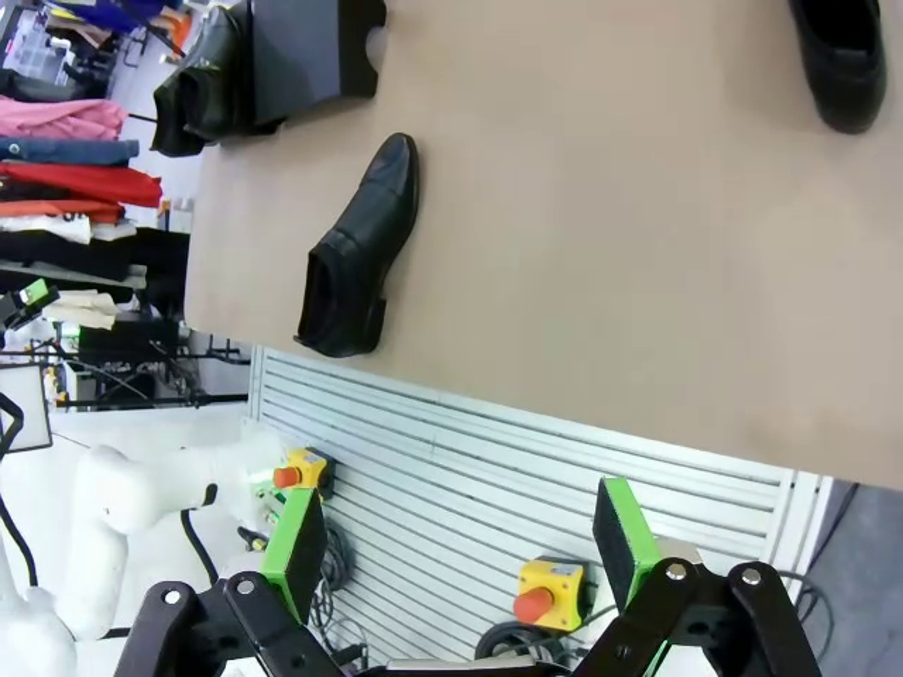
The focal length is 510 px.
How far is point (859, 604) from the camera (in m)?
0.858
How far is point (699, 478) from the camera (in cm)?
51.4
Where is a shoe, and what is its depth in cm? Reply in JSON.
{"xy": [343, 313], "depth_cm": 55.1}
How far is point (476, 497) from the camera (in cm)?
70.2
